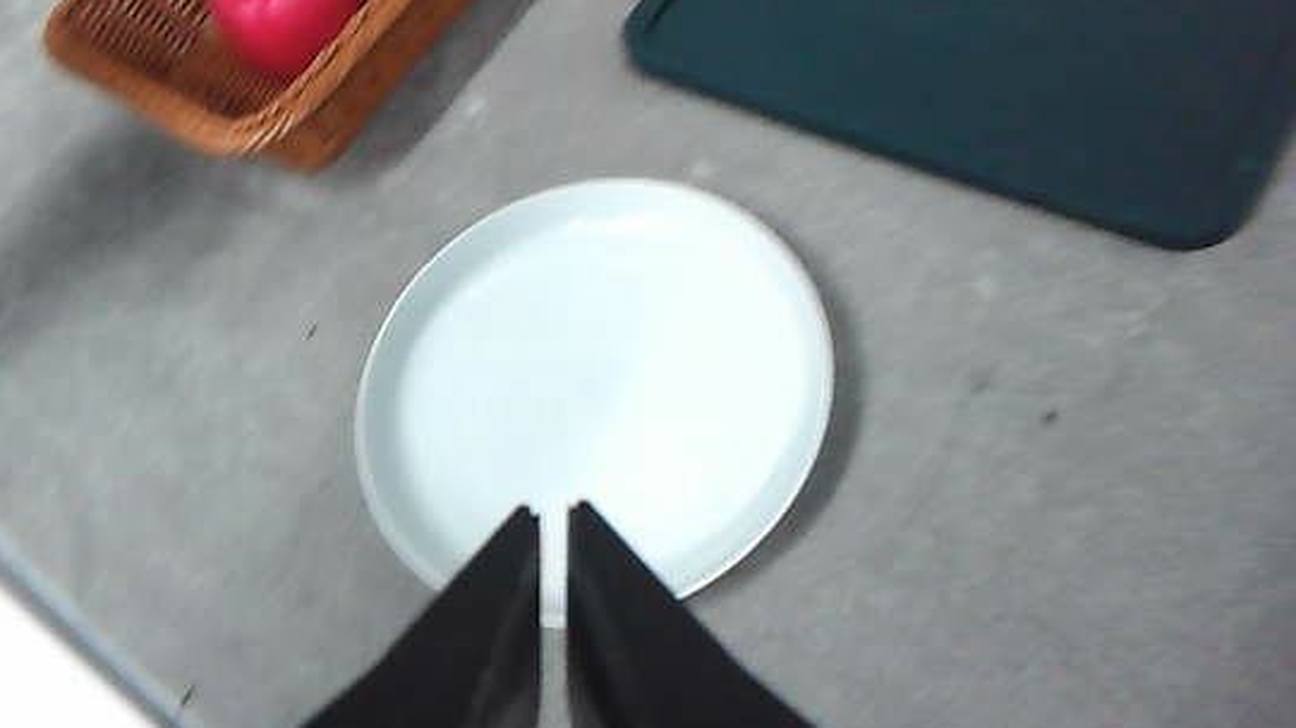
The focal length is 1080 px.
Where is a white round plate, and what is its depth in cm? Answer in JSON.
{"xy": [616, 343], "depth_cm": 42.7}
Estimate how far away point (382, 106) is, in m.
0.55
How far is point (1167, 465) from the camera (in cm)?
34.7
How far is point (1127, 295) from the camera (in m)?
0.38
